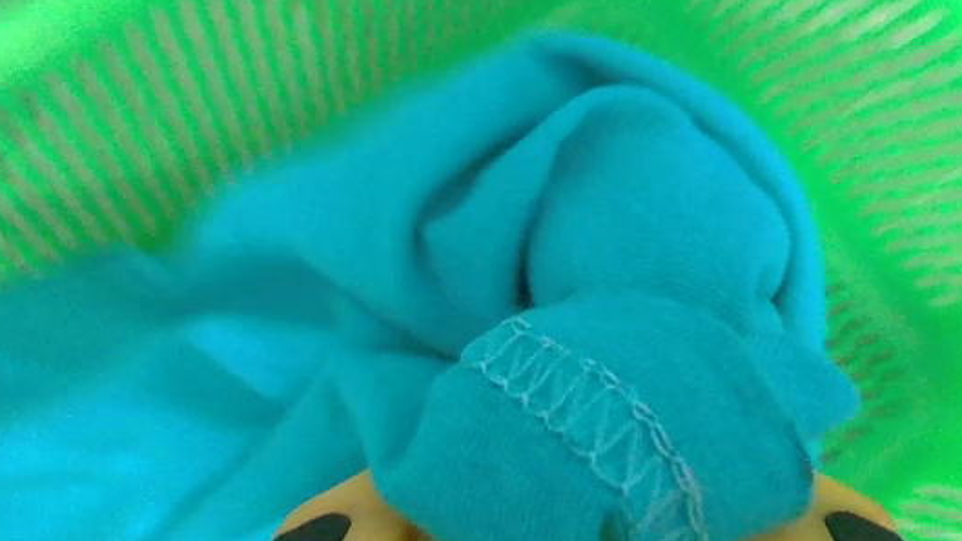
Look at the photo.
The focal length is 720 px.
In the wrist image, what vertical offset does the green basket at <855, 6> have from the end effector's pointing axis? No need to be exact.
up by 3 centimetres
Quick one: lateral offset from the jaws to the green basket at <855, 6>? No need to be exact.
right by 7 centimetres
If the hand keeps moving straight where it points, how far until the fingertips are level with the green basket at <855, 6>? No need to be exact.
13 centimetres
